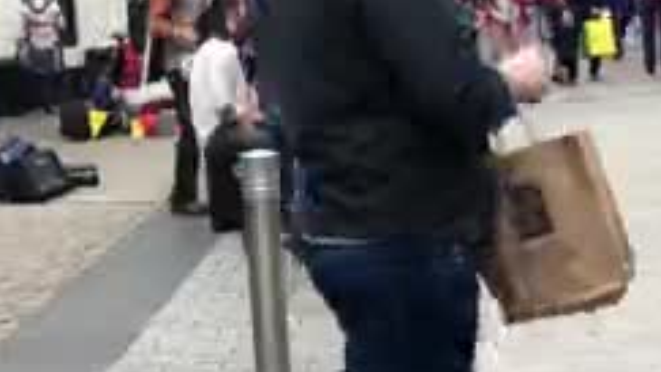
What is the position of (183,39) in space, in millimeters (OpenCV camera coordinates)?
(-1053, -1054, 11864)

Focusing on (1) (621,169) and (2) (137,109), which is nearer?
(1) (621,169)

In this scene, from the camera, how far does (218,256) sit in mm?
9387

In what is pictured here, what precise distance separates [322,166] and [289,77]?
7.2 inches

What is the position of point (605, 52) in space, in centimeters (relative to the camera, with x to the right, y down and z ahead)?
(347, -169, 2122)

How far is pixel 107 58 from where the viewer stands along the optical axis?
21980mm

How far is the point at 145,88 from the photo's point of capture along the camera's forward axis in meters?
17.3

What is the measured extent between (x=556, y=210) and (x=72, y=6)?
21.3 m

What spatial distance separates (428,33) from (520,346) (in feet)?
12.5

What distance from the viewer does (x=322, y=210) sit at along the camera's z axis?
3.22 metres

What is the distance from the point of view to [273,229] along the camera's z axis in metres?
5.70

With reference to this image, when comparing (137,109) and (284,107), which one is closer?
(284,107)

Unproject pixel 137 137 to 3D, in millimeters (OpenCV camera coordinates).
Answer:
(-1966, -498, 16831)

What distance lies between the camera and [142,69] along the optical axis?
59.5 feet

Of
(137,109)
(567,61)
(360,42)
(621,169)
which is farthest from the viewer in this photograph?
(567,61)

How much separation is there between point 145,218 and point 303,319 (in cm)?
362

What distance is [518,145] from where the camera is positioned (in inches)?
141

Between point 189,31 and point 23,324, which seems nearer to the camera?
point 23,324

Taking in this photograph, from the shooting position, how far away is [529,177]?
3401 millimetres

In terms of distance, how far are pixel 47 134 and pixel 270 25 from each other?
15283 mm

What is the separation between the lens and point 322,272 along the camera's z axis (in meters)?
3.21

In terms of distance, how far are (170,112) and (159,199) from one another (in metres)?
6.19

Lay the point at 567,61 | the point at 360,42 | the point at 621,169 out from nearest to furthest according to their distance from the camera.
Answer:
the point at 360,42 → the point at 621,169 → the point at 567,61
